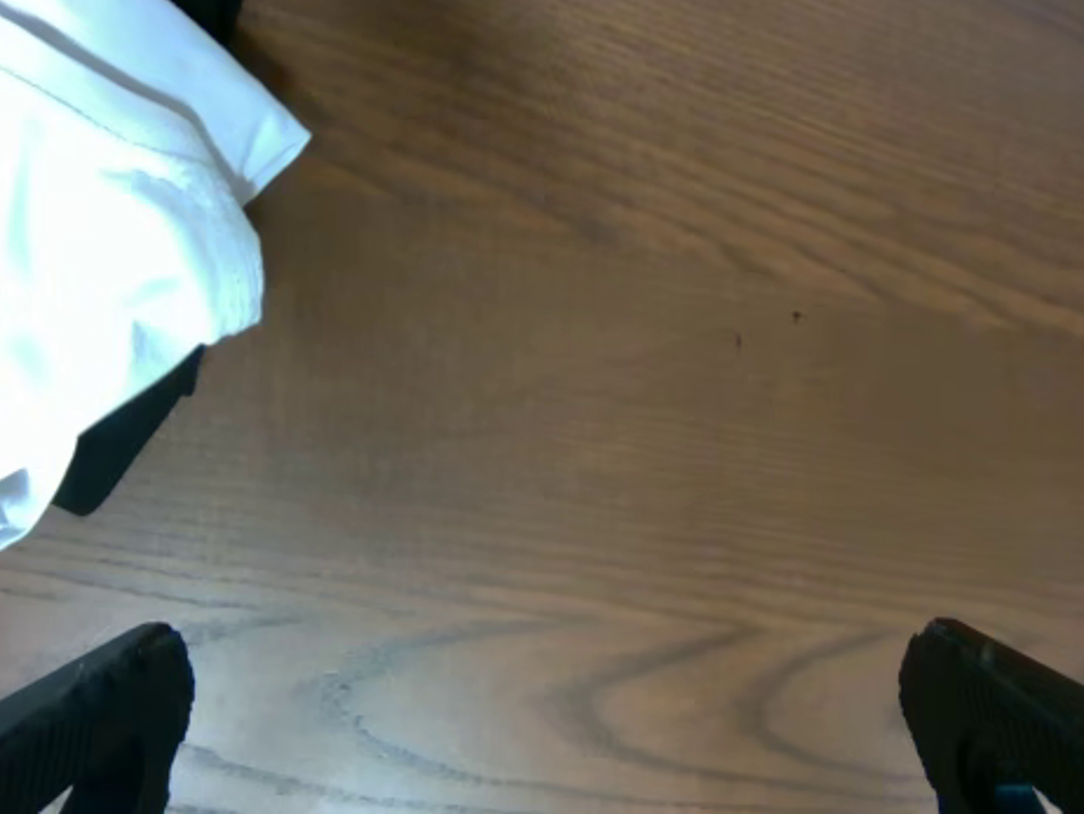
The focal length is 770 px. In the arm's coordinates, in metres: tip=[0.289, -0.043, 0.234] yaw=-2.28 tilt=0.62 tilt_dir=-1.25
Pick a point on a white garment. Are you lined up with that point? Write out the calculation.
White garment: pixel (24, 240)
Spot straight below the gripper: (349, 502)
Error right in the picture ≈ -0.100 m
Error up in the picture ≈ 0.083 m
Picture right, in the arm's axes = (cos(yaw), sin(yaw)) = (cos(-2.28), sin(-2.28)) = (-0.651, -0.759)
Picture up, in the arm's axes = (-sin(yaw), cos(yaw)) = (0.759, -0.651)
Move = error right × picture right + error up × picture up = -0.100 × (-0.651, -0.759) + 0.083 × (0.759, -0.651) = (0.128, 0.022) m
New position = tip + move = (0.289, -0.043) + (0.128, 0.022) = (0.417, -0.021) m
Distance to move = √(0.128² + 0.022²) = 0.130 m
Lined up (within 0.02 m)? 0.130 ≥ 0.02, so no
